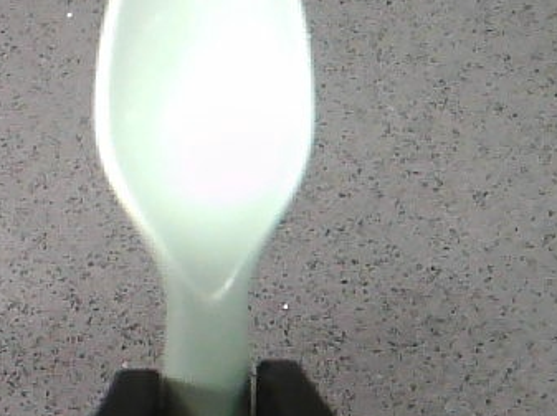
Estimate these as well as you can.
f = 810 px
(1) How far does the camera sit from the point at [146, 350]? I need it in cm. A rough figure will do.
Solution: Somewhere near 36 cm.
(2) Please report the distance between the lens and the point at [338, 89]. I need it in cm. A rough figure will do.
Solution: Maybe 42 cm.
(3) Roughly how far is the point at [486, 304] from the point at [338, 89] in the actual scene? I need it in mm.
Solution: My estimate is 129 mm.
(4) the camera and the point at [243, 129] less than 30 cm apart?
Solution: Yes
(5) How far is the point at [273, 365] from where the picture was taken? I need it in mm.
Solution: It's 121 mm away.
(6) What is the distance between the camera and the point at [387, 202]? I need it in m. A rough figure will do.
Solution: 0.40 m, roughly.
